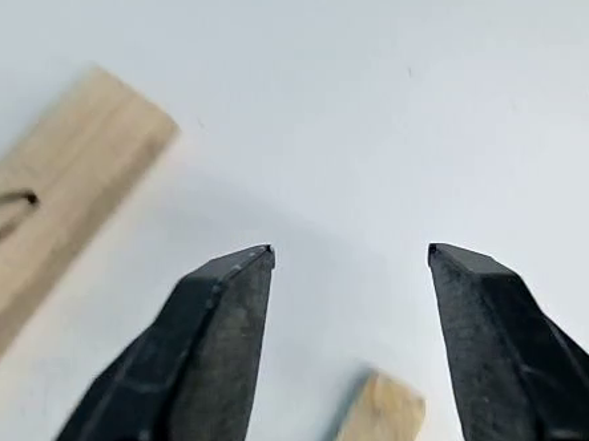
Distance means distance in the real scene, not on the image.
| point [345, 413] to point [329, 399] straight line | 8 mm |
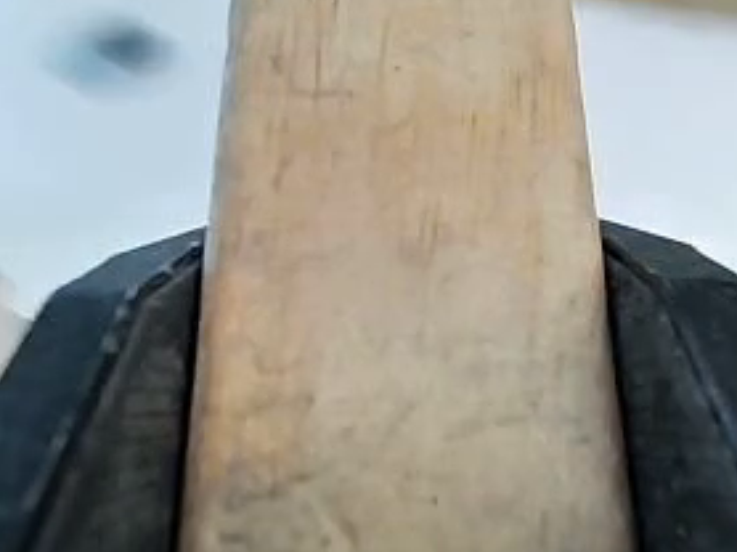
| point [149, 293] to point [263, 341] straight line | 12 mm |
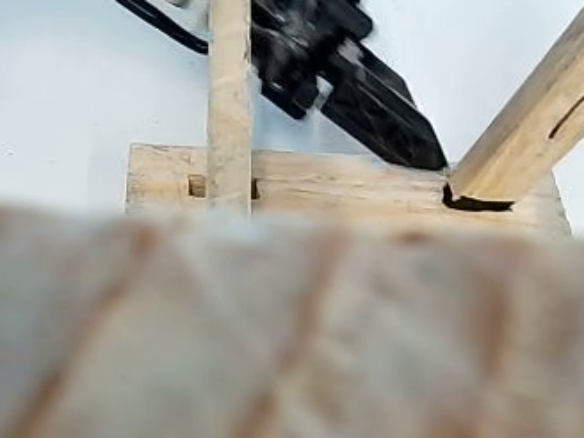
| point [104, 373] to point [70, 50] straight line | 296 mm |
